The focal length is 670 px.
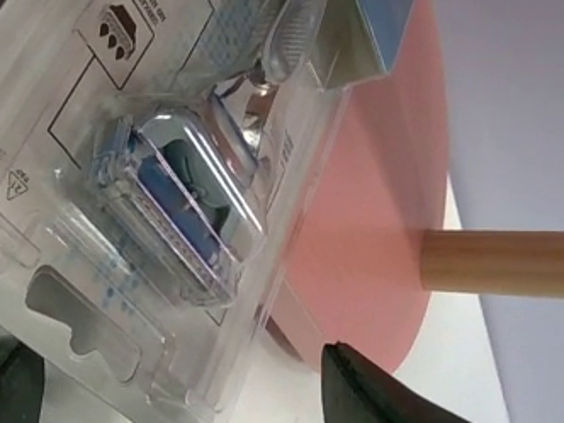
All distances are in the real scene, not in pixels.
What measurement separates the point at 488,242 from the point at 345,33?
14.7cm

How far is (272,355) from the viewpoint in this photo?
0.838ft

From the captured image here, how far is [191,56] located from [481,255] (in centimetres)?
20.3

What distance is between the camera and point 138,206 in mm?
135

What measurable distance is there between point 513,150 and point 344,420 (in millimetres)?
380

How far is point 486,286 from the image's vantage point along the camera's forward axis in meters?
0.32

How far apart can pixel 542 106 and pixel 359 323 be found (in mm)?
244

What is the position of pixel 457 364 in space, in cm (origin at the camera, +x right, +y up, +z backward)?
(13.9, -12.2, -53.9)

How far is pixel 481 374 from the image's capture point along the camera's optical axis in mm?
625

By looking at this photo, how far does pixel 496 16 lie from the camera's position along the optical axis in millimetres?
400

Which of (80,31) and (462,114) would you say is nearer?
(80,31)

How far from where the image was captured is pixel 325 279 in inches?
8.96

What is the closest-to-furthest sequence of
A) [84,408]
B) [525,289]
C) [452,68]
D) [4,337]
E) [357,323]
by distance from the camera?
[4,337]
[84,408]
[357,323]
[525,289]
[452,68]

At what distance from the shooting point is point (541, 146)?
0.46m

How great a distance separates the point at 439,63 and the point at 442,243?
8.9 centimetres

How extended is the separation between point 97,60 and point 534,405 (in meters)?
0.74

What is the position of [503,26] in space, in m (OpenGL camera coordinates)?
(0.124, 0.103, -0.403)

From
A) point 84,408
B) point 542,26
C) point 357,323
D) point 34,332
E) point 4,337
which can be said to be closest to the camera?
point 34,332

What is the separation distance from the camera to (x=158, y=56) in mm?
146

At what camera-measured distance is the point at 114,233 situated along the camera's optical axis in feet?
0.44

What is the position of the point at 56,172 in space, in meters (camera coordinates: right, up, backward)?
(-0.043, 0.008, -0.126)

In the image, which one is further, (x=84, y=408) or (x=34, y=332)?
(x=84, y=408)

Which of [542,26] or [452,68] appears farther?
[452,68]
